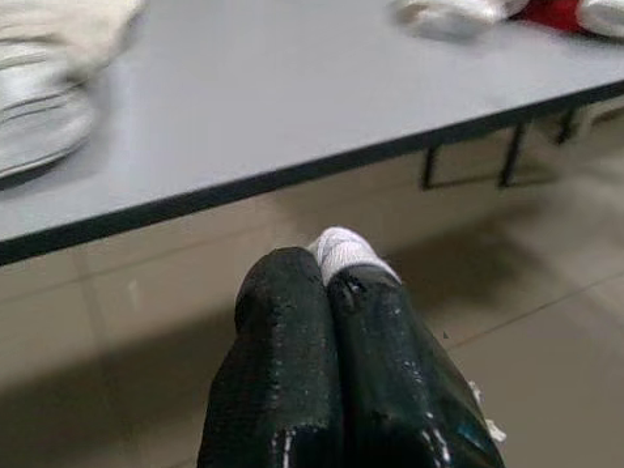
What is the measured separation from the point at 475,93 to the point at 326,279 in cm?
37.5

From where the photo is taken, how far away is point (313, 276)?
0.082 meters

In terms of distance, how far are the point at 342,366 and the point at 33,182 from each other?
0.899ft

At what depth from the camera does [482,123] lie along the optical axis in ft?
1.295

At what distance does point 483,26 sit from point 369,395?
19.07 inches

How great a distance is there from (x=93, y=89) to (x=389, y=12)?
34.1 centimetres

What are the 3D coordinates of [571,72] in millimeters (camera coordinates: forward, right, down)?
(458, 215, -135)

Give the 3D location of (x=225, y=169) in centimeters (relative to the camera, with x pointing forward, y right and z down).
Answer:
(32.0, -5.2, -3.9)

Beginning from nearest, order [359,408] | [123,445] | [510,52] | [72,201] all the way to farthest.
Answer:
[359,408] < [72,201] < [510,52] < [123,445]

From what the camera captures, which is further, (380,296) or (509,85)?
(509,85)

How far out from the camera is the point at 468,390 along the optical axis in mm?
65

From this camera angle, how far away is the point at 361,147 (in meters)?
0.351

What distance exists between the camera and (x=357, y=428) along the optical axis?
6.1 cm

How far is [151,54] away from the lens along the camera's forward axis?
459 mm

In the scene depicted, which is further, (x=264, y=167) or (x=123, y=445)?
(x=123, y=445)

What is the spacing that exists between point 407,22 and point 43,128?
0.386 metres

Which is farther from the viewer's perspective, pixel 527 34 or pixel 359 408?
pixel 527 34

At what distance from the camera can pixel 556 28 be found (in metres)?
0.522

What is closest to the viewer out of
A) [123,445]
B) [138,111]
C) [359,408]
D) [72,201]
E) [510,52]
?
[359,408]

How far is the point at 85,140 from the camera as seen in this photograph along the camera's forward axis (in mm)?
331

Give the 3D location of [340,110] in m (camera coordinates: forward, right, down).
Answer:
(0.391, 0.020, -0.090)

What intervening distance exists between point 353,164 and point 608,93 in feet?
0.800

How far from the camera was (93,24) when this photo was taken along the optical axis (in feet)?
1.492
